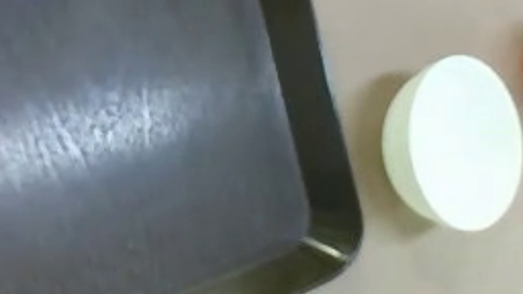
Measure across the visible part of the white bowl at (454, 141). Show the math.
Real span: about 11.0 cm
Edges: (452, 56), (452, 229)
Span in pixels = 229 - 56 = 173 px
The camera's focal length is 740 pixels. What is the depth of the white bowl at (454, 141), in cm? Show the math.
Distance = focal length * real span / span in pixels = 740 * 11.0 / 173 = 47.1 cm
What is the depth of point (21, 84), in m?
0.337
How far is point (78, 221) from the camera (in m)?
0.344
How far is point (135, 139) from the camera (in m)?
0.372
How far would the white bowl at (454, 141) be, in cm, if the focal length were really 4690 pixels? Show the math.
Distance = focal length * real span / span in pixels = 4690 * 11.0 / 173 = 298.2 cm
